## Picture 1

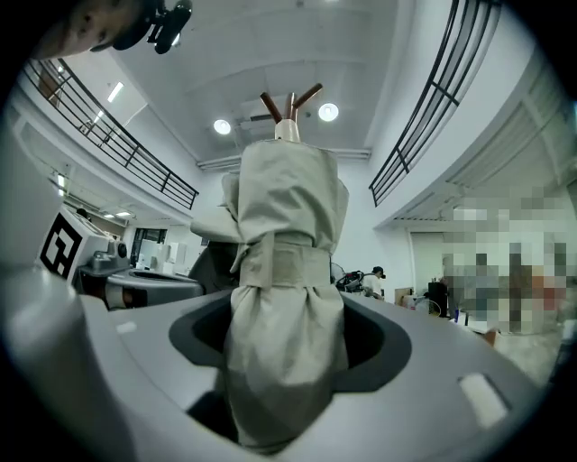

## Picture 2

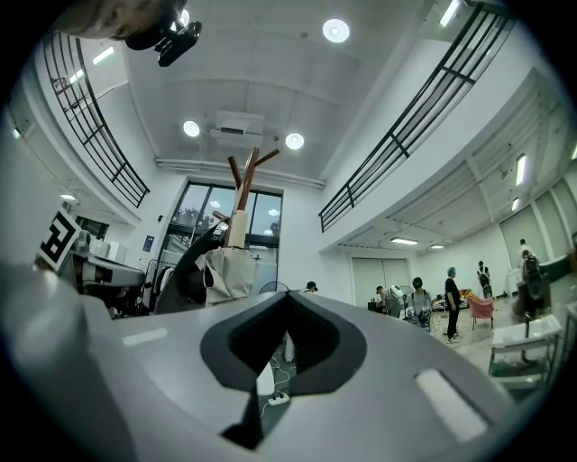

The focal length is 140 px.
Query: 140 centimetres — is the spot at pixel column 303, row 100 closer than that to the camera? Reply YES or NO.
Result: NO
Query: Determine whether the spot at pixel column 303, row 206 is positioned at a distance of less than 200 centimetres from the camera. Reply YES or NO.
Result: NO
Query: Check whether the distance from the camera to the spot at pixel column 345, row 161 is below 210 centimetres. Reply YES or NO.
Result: NO
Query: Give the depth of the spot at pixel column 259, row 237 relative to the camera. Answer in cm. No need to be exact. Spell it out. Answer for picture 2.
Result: four hundred seven centimetres
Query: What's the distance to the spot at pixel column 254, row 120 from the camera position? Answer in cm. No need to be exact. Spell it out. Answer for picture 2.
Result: three hundred thirteen centimetres
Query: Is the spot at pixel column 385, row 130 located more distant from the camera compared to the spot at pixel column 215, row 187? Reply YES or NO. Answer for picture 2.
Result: NO
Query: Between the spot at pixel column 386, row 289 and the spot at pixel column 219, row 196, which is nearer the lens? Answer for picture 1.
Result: the spot at pixel column 386, row 289
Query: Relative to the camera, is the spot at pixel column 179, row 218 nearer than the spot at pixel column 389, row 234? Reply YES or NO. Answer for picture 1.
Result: NO
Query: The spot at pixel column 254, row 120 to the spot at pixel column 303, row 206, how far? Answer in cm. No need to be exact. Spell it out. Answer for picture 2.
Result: two hundred ninety-four centimetres
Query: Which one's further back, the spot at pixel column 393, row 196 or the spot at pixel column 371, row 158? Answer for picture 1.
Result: the spot at pixel column 371, row 158
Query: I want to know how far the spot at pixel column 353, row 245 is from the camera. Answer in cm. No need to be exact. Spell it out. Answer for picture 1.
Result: three hundred twenty-three centimetres
